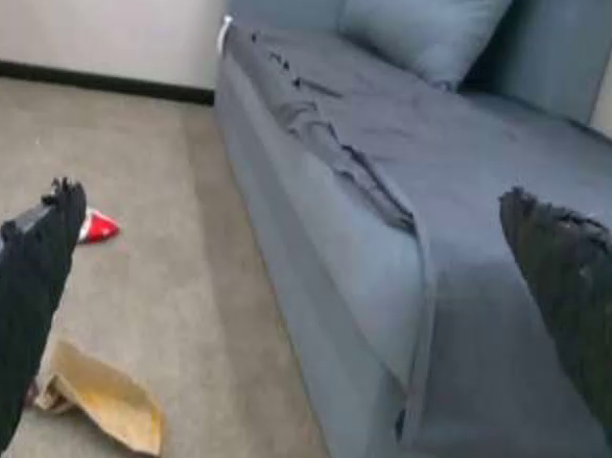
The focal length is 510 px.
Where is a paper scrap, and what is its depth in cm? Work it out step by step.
Pixel: (106, 395)
Endpoints: (47, 371), (164, 428)
Size in the image = sqrt((164 - 47)**2 + (428 - 371)**2) = 130 px
Actual size ~ 16.4 cm
Depth = focal length * actual size / size in the image = 510 * 16.4 / 130 = 64.3 cm
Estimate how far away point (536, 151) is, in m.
0.918
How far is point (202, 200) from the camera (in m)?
1.318
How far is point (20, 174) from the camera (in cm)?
124.0
